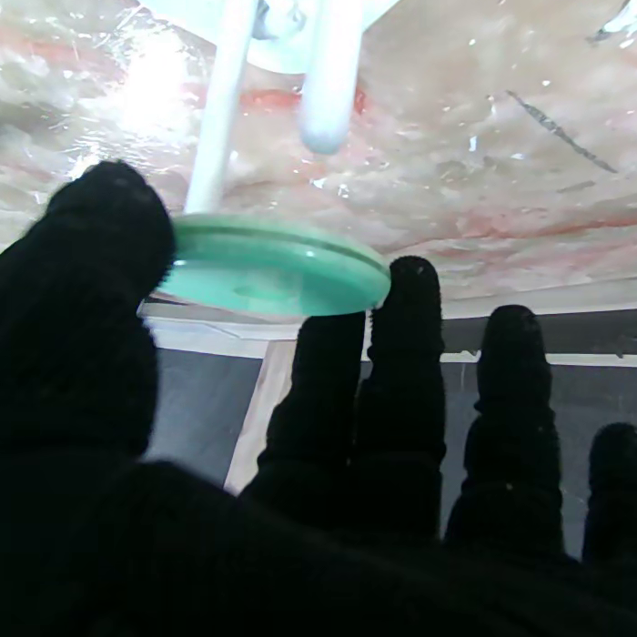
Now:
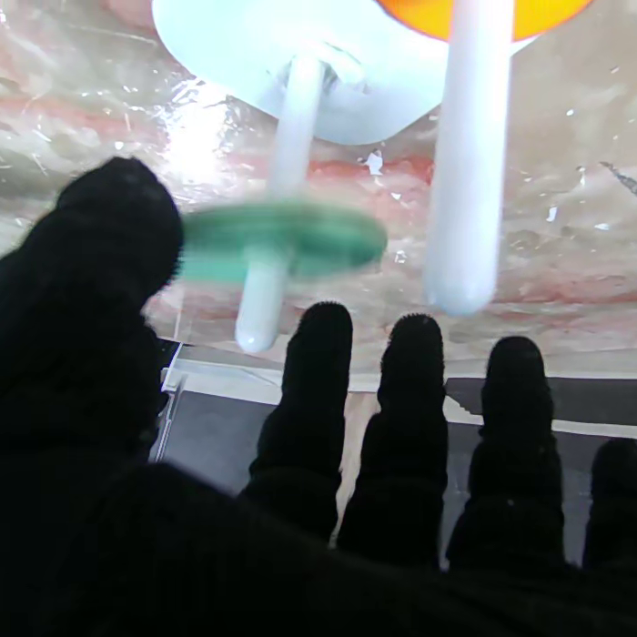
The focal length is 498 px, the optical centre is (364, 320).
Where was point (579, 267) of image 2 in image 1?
[504, 200]
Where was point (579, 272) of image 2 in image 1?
[505, 205]
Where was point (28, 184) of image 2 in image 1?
out of view
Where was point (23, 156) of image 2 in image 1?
out of view
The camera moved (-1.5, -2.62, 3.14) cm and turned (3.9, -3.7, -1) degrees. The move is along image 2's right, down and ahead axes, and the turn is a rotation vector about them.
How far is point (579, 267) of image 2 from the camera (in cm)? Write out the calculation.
In image 1: (504, 200)
Lens distortion: small
Without the rotation = (504, 200) rotated by (-3.9, 3.7, 1) degrees = (539, 236)
Shift in x = 539 - 579 = -40 px
Pixels from centre = 539 - 364 = 175 px
Depth = (focal length · move right - pixels from centre · move ahead) / shift = (498 · (-1.5) - 175 · 3.14) / (-40) = (-747 - 549.5) / (-40) = -1296.5 / (-40) = 32.4 cm
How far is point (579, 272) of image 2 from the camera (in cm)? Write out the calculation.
In image 1: (505, 205)
Lens distortion: small
Without the rotation = (505, 205) rotated by (-3.9, 3.7, 1) degrees = (540, 241)
Shift in x = 540 - 579 = -39 px
Pixels from centre = 540 - 364 = 176 px
Depth = (focal length · move right - pixels from centre · move ahead) / shift = (498 · (-1.5) - 176 · 3.14) / (-39) = (-747 - 552.64) / (-39) = -1299.64 / (-39) = 33.3 cm
